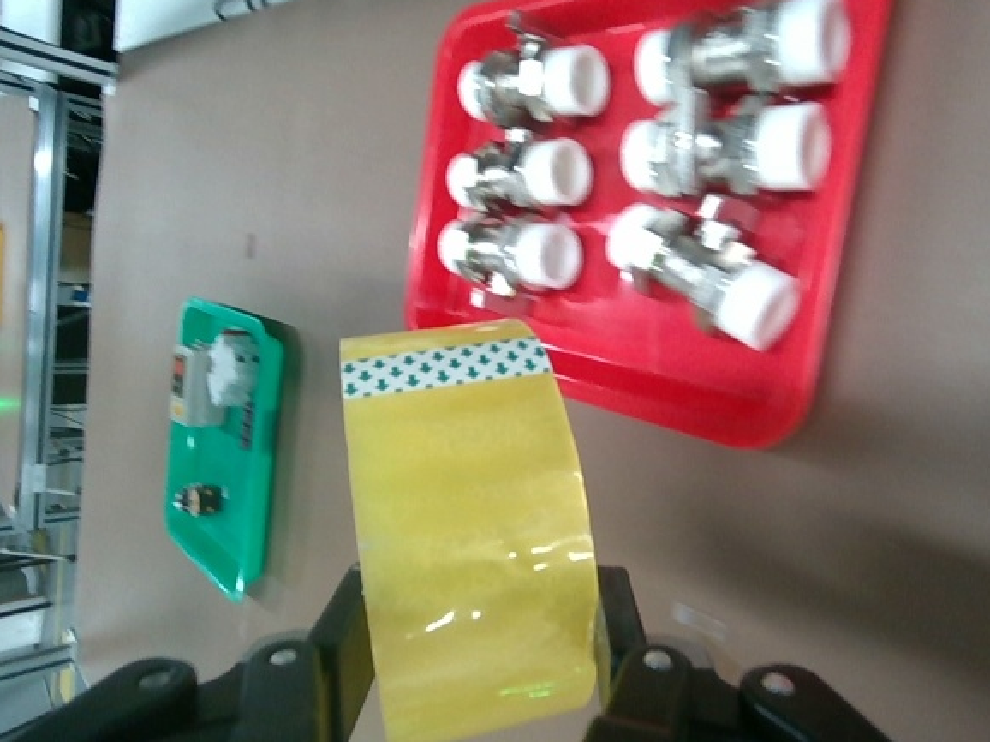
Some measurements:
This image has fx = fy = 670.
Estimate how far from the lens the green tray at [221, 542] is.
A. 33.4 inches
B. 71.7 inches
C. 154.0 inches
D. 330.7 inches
A.
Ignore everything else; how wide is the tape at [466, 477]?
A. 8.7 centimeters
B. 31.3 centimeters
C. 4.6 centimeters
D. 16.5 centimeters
C.
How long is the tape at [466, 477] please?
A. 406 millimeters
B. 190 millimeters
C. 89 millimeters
C.
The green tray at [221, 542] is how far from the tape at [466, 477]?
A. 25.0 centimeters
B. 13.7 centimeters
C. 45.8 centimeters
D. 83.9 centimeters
D.
